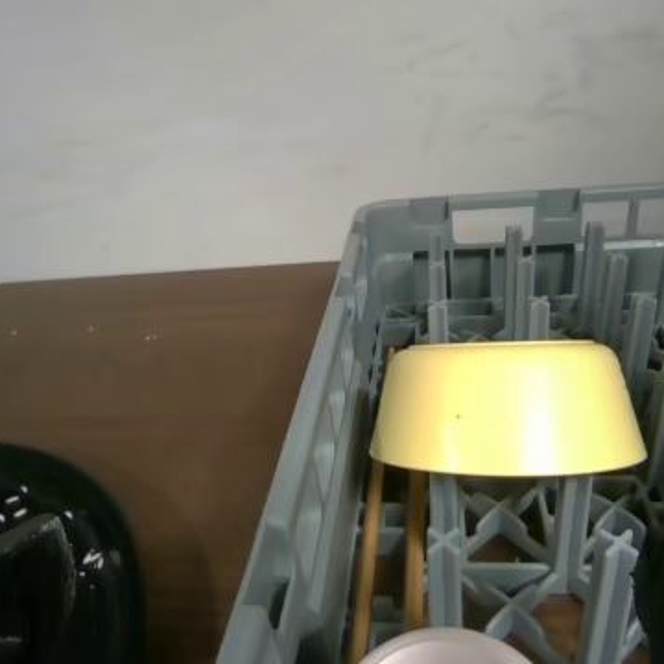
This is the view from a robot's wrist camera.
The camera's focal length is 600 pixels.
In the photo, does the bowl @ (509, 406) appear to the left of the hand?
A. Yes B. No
B
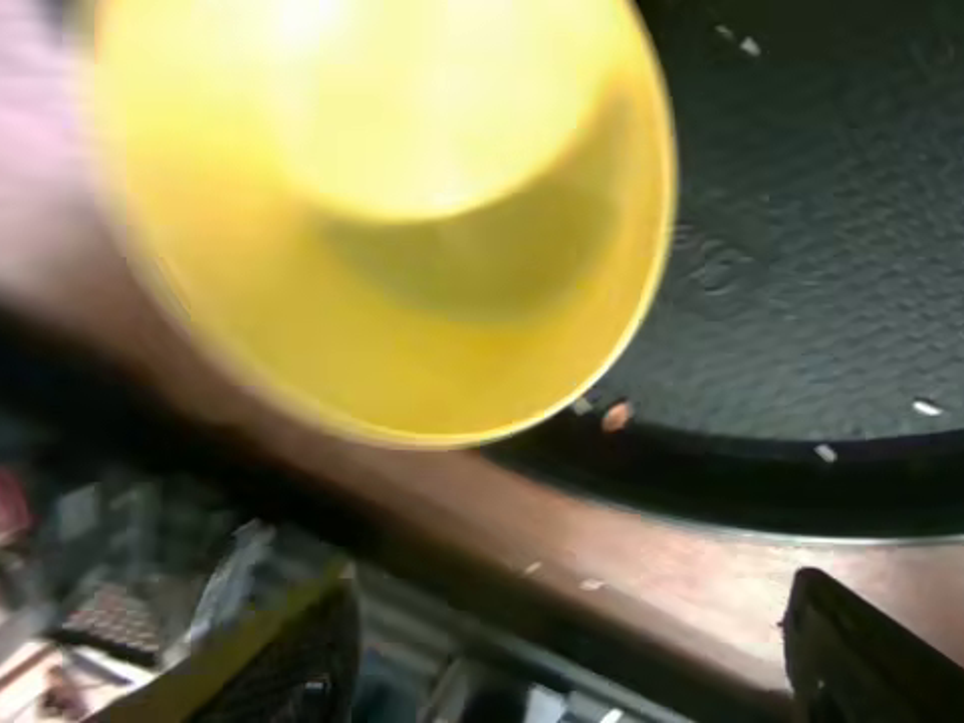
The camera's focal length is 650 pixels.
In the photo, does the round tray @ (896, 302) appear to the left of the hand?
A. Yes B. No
B
